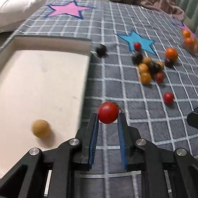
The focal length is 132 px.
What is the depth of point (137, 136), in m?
0.089
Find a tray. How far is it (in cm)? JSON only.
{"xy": [26, 39], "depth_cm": 26.5}
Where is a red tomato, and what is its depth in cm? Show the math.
Position in the image: (108, 112)
Opposite edges: (103, 123), (112, 102)
Size in the image = √((112 − 103)² + (123 − 102)²) = 23 px
Physical size ≈ 2.2 cm
Distance = focal length × physical size / size in the image = 132 × 2.2 / 23 = 12.6 cm
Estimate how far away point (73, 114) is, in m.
0.195
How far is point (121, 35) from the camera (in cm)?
37.6
